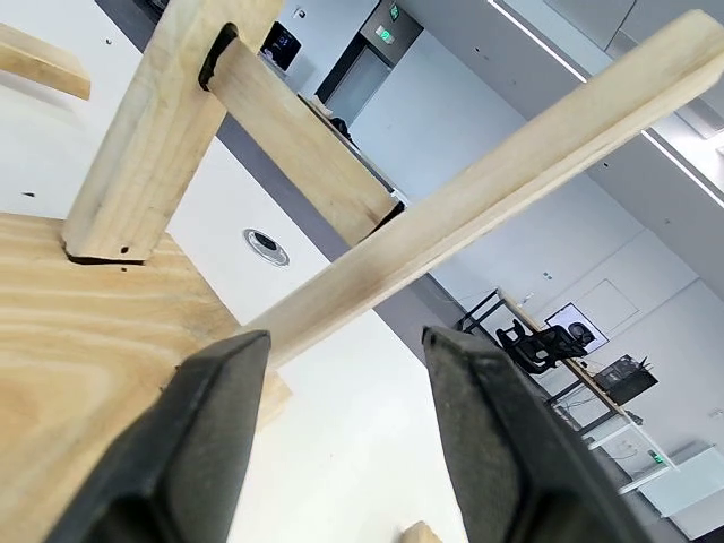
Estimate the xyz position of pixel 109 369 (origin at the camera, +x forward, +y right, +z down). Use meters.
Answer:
(0.153, -0.112, 0.033)

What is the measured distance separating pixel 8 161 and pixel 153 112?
0.441 ft

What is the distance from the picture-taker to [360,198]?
14.4cm

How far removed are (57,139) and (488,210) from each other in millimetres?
316

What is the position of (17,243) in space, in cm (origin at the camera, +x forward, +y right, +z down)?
(16.6, -16.8, -2.6)

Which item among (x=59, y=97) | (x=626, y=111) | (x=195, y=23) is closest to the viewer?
(x=626, y=111)

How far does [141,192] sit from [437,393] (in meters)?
0.18

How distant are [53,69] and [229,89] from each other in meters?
0.23

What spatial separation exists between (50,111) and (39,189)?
0.377ft

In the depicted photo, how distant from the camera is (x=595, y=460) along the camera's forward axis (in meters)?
0.06

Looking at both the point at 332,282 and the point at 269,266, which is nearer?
the point at 332,282

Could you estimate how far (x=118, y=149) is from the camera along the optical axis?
16.0cm

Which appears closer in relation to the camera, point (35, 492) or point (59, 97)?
point (35, 492)

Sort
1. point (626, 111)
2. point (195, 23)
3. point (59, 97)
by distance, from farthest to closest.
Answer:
point (59, 97)
point (195, 23)
point (626, 111)

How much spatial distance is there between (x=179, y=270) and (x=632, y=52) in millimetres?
244

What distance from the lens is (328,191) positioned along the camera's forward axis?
147 millimetres

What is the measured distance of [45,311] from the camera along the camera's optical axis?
5.98 inches

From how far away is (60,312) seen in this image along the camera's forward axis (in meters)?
0.16

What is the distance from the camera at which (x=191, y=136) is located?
0.17 m

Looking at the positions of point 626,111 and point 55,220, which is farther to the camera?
point 55,220

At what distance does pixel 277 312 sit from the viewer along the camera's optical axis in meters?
0.13

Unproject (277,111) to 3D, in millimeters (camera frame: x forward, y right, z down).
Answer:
(149, -36, -80)

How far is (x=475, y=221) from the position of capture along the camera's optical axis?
115mm
